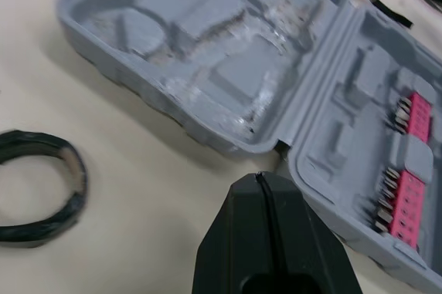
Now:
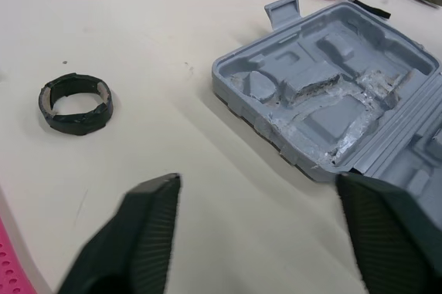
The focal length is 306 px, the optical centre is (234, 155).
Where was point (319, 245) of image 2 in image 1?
out of view
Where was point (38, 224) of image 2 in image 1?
out of view
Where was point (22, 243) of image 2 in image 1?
out of view
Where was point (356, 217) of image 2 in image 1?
on the gripper
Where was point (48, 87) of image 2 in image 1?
out of view
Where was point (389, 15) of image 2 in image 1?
[413, 22]
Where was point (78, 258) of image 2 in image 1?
on the gripper
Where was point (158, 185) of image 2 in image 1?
on the gripper
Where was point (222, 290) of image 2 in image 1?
out of view
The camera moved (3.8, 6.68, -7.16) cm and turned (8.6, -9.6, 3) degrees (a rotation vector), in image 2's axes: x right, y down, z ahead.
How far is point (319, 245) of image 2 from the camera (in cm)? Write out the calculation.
Match in image 1: out of view, so can't triangulate
Depth by eye ≈ 17.6 cm
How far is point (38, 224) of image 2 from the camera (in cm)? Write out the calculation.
Match in image 1: out of view, so can't triangulate
Depth by eye ≈ 15.4 cm
